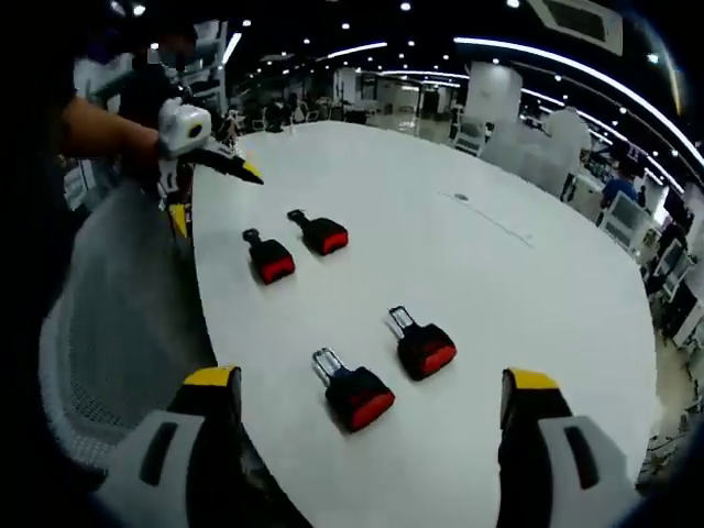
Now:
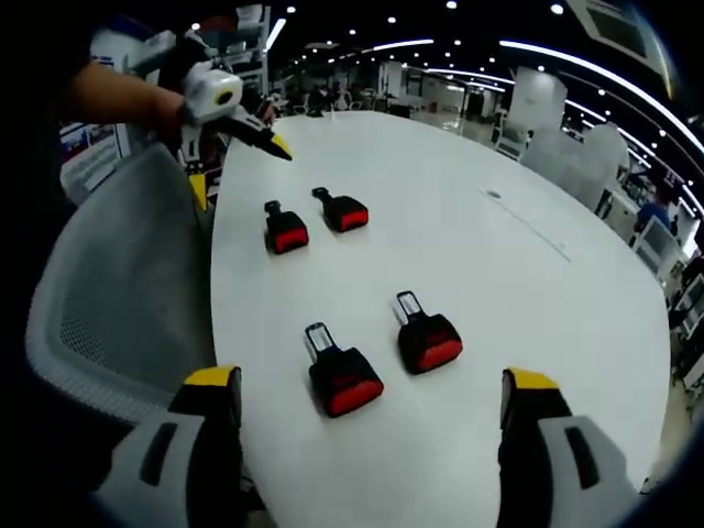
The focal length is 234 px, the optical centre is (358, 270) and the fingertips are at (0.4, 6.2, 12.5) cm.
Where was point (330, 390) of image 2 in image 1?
[349, 408]
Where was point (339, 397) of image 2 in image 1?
[357, 413]
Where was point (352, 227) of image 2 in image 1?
[334, 249]
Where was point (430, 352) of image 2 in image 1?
[430, 359]
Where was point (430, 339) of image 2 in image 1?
[427, 347]
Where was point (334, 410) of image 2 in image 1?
[355, 425]
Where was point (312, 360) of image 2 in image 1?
[325, 383]
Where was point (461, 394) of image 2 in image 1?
[462, 393]
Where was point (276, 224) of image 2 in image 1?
[261, 255]
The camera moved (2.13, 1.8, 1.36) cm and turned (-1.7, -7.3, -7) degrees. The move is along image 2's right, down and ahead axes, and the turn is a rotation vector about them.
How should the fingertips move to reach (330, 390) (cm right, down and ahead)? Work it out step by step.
In image 1: (349, 408)
Lens distortion: large, but it mostly cancels out here
Corrected for the turn = (349, 408) rotated by (1.7, 7.3, 7) degrees = (363, 398)
Parallax in x = 363 − 330 = 33 px
Pixels from centre = 363 − 358 = 5 px
Depth = (focal length × move right − pixels from centre × move ahead) / parallax = (234 × 2.13 − 5 × 1.36) / 33 = (498.42 − 6.8) / 33 = 491.62 / 33 = 14.9 cm
Right of the camera ≈ -2.0 cm
Down from the camera ≈ 8.5 cm
From the fingertips = (right, down, depth) − fingertips = (-2.0, 8.5, 14.9) − (0.4, 6.2, 12.5) = (-2.4, 2.3, 2.4) cm
Between the fingers? no
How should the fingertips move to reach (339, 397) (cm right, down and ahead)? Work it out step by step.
In image 1: (357, 413)
Lens distortion: large, but it mostly cancels out here
Corrected for the turn = (357, 413) rotated by (1.7, 7.3, 7) degrees = (370, 405)
Parallax in x = 370 − 339 = 31 px
Pixels from centre = 370 − 358 = 12 px
Depth = (focal length × move right − pixels from centre × move ahead) / parallax = (234 × 2.13 − 12 × 1.36) / 31 = (498.42 − 16.32) / 31 = 482.1 / 31 = 15.6 cm
Right of the camera ≈ -1.5 cm
Down from the camera ≈ 9.6 cm
From the fingertips = (right, down, depth) − fingertips = (-1.5, 9.6, 15.6) − (0.4, 6.2, 12.5) = (-1.9, 3.4, 3.1) cm
Between the fingers? no
